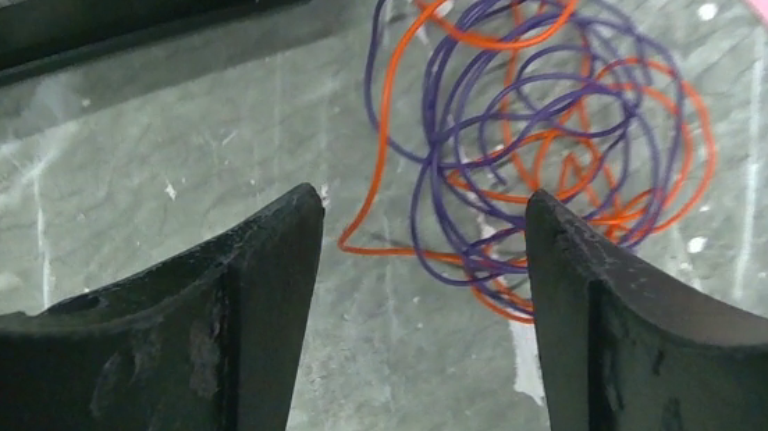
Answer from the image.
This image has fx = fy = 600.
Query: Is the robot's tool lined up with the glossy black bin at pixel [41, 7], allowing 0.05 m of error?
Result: no
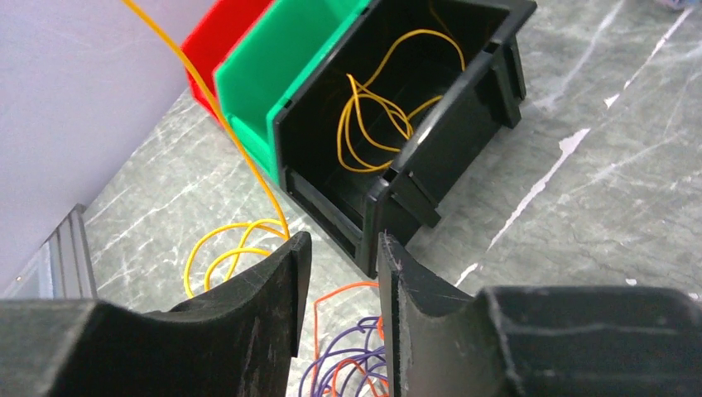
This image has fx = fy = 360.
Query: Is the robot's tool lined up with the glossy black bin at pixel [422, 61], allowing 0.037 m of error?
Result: no
